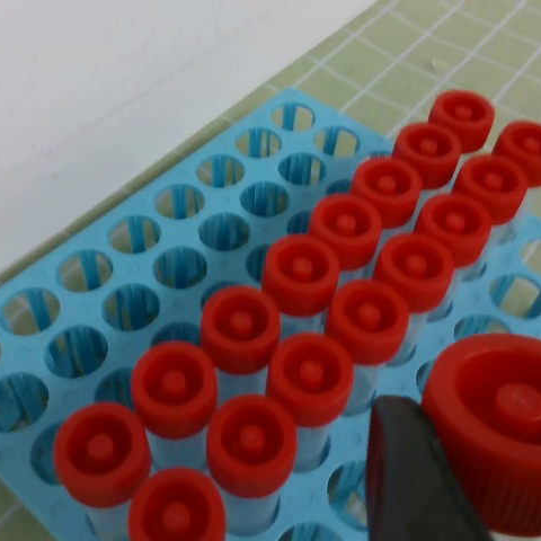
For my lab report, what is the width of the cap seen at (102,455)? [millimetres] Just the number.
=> 29
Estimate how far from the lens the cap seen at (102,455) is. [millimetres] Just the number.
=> 217
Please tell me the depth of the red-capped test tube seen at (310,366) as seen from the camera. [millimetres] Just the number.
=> 231
